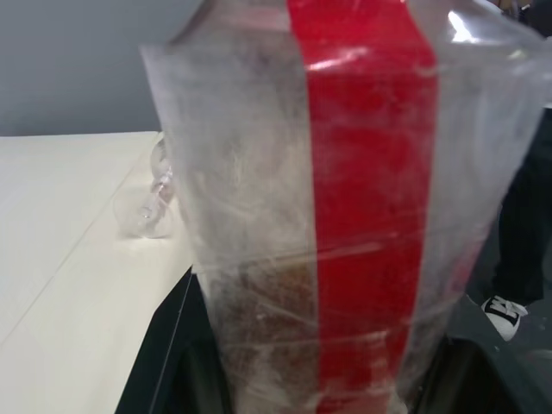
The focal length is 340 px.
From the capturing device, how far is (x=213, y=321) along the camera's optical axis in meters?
0.068

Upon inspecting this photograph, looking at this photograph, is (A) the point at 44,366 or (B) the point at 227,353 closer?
(B) the point at 227,353

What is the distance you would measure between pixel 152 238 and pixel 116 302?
9.0 centimetres

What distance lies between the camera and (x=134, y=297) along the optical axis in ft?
1.058

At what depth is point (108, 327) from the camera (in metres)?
0.296

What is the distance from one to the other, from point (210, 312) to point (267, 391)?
19 millimetres

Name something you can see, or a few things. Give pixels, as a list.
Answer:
- red label strip [366, 215]

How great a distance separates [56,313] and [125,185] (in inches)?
8.55

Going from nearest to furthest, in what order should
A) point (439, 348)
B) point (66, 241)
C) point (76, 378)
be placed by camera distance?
point (439, 348)
point (76, 378)
point (66, 241)

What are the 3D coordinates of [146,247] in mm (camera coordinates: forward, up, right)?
(377, -44, -146)

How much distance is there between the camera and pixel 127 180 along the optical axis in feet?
1.620

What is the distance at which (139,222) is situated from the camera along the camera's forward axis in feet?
1.353

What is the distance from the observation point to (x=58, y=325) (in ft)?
0.979

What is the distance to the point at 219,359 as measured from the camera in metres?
0.065

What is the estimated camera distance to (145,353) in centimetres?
6.0

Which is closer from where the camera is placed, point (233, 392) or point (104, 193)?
point (233, 392)

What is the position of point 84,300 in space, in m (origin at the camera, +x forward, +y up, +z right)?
(0.321, -0.088, -0.184)

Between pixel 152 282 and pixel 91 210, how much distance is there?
169 millimetres
